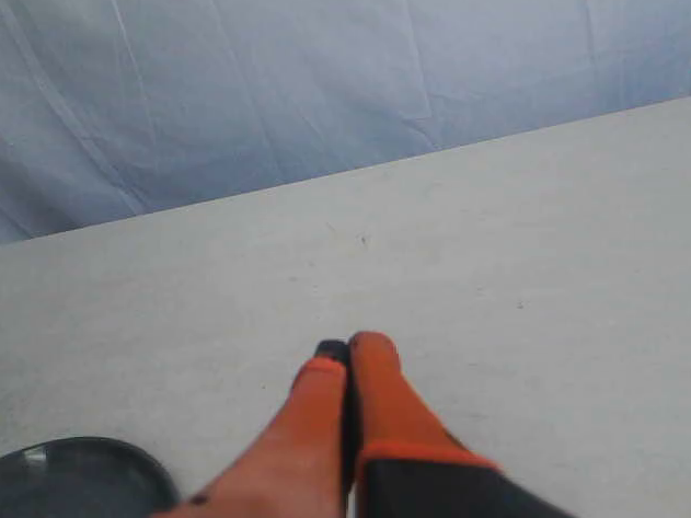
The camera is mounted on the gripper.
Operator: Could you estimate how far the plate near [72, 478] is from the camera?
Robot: 37.5 cm, roughly.
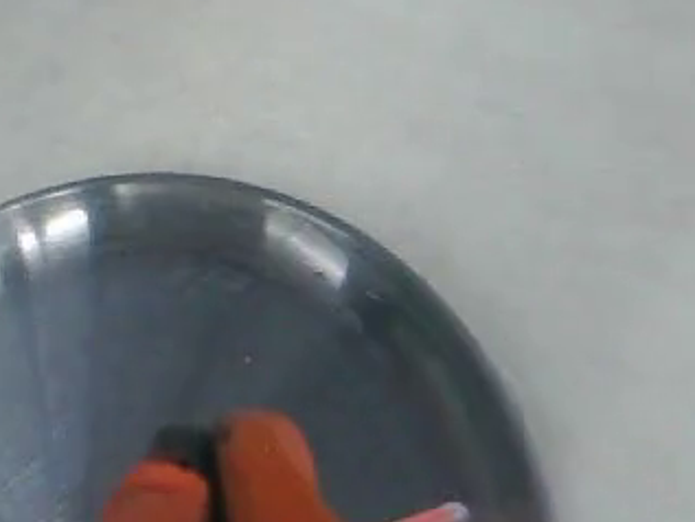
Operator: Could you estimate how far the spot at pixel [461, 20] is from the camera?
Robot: 37.2 cm, roughly.
